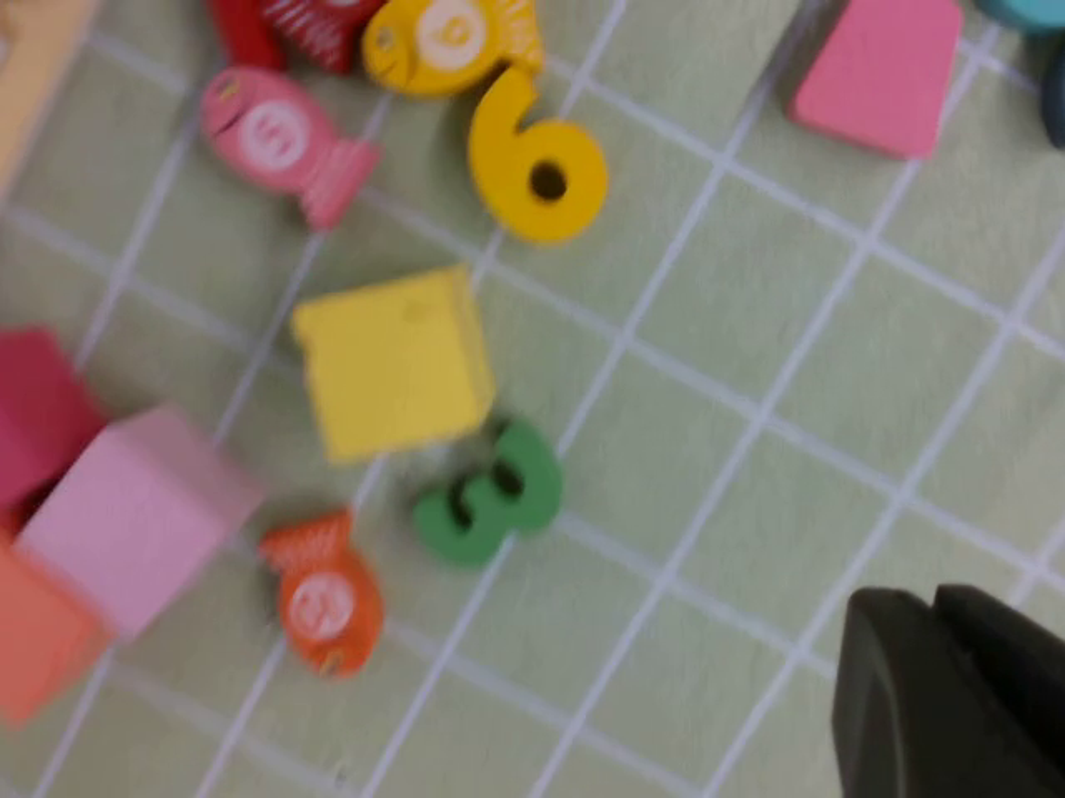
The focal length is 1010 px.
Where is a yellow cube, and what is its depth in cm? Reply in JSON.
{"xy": [396, 359], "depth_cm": 21.8}
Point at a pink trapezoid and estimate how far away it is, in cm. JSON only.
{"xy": [881, 75], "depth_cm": 22.7}
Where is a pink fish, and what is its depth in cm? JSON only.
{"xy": [275, 140], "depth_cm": 23.5}
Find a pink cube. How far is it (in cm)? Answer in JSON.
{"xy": [135, 517], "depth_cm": 22.7}
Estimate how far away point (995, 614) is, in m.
0.10
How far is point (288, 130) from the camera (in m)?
0.23
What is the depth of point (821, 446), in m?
0.25
